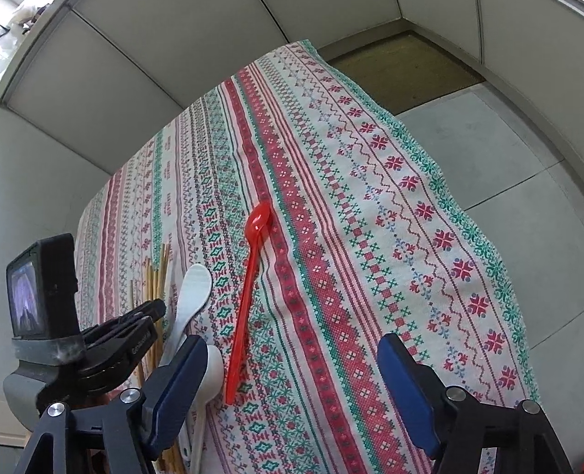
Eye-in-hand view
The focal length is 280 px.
depth to pixel [311, 409]:
18.8 centimeters
farther object (pixel [382, 103] | pixel [273, 61]):
pixel [382, 103]
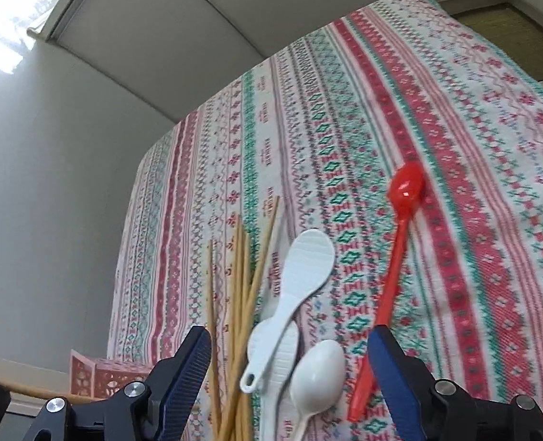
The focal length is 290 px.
depth to pixel [190, 263]:
34.0 centimeters
farther object (pixel [386, 93] | pixel [129, 206]):
pixel [129, 206]
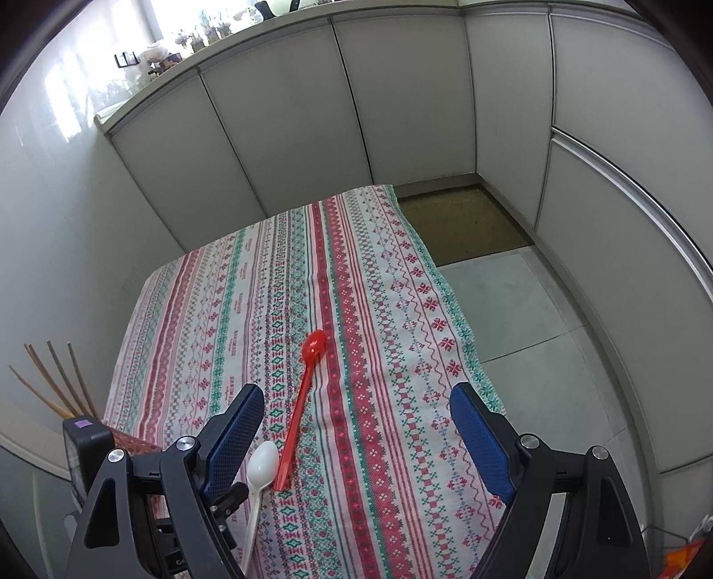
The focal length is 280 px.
depth to pixel [153, 275]:
53.6 centimeters
farther object (pixel [533, 422] | pixel [242, 341]):
pixel [533, 422]
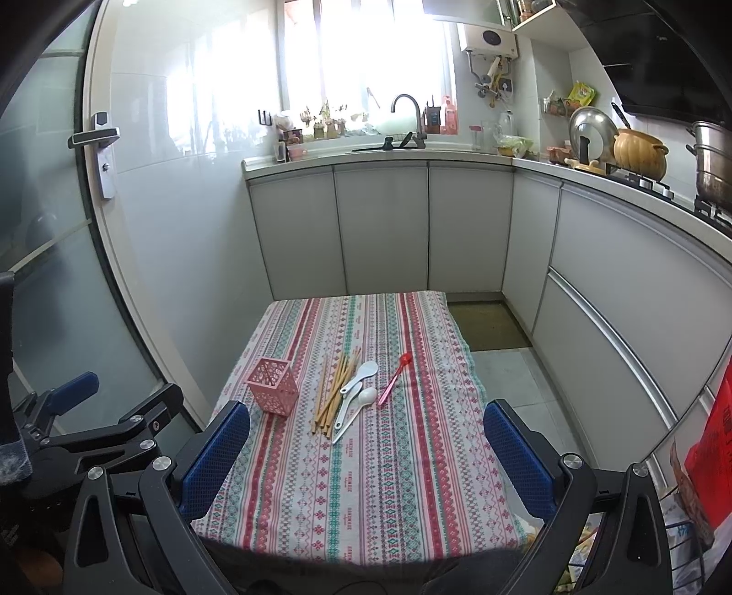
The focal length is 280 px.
depth to pixel [373, 259]:
132.4 centimeters
farther object (pixel [527, 300] | pixel [308, 124]):
pixel [308, 124]
